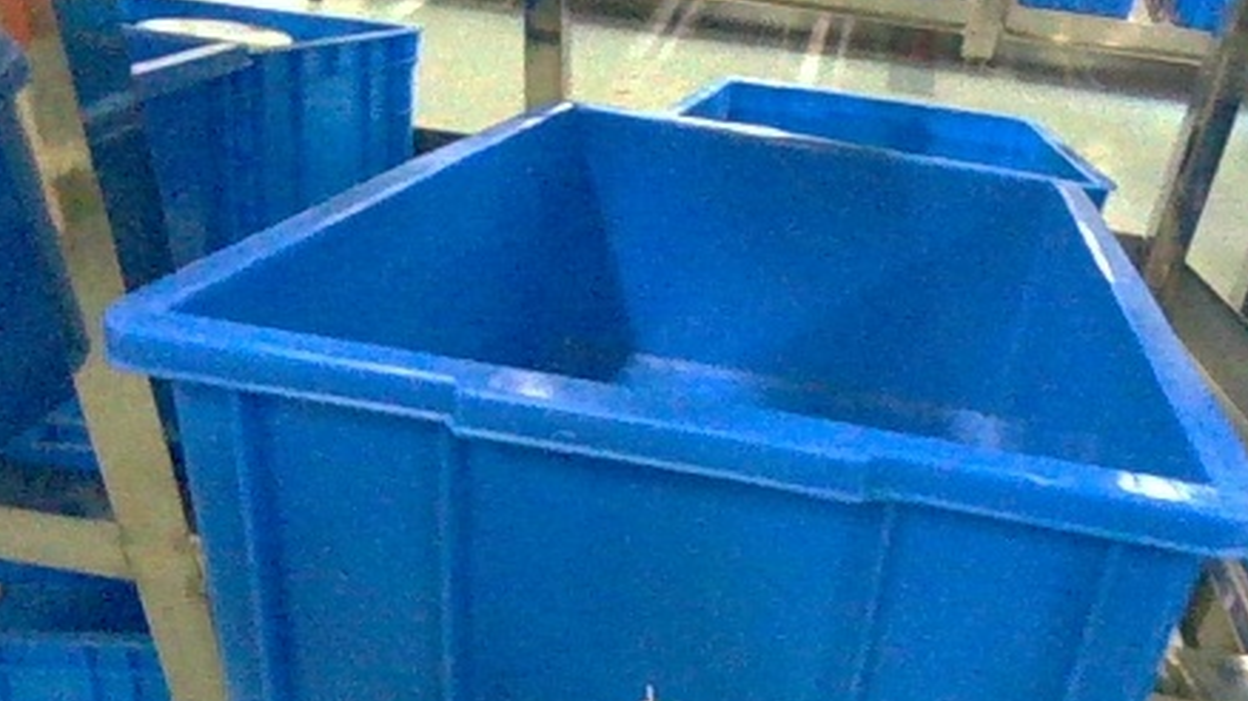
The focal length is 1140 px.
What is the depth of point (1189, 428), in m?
0.370
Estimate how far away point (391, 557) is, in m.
0.372
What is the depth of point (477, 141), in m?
0.619
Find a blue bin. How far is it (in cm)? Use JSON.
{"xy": [608, 408], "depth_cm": 32.7}
